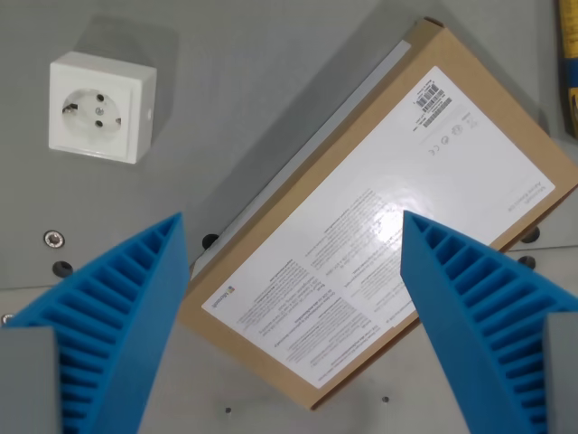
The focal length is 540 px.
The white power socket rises 0.049 meters from the table.
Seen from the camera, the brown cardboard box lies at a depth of 0.352 meters.
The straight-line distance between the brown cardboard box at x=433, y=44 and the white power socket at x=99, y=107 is 0.234 meters.
